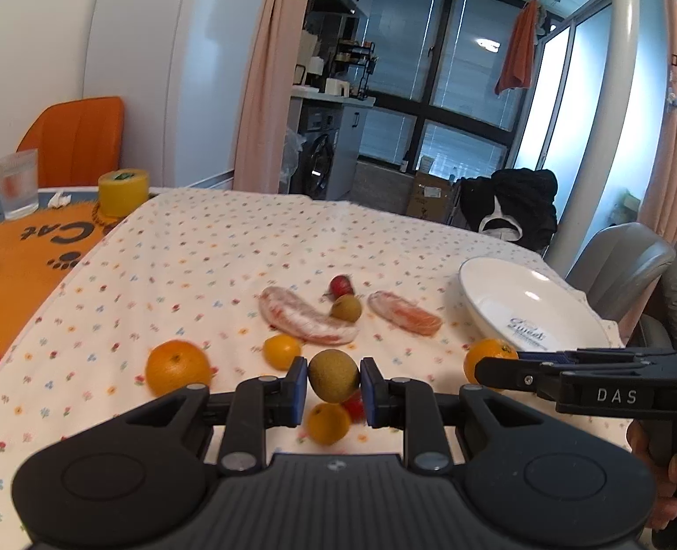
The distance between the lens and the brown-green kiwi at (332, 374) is 14cm.
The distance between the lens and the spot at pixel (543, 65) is 173cm.
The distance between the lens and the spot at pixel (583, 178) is 104cm.
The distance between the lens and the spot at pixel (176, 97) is 74cm.
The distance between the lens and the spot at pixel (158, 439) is 6cm.
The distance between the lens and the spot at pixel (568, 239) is 113cm.
